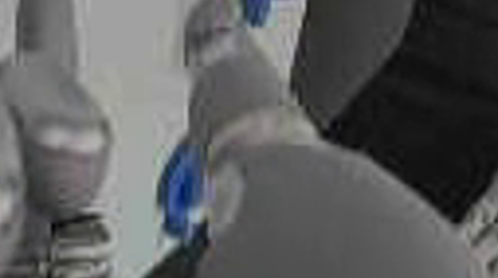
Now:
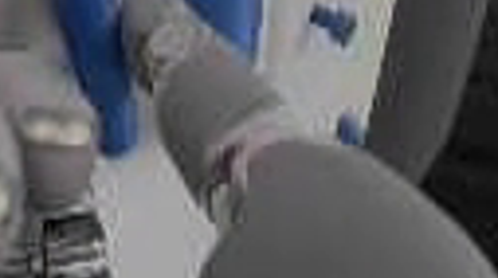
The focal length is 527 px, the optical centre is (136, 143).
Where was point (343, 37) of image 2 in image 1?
out of view
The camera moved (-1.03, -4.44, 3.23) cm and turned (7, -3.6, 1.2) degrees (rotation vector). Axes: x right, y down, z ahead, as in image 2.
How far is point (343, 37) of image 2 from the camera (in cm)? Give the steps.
Match in image 1: out of view, so can't triangulate
Depth: about 22.0 cm
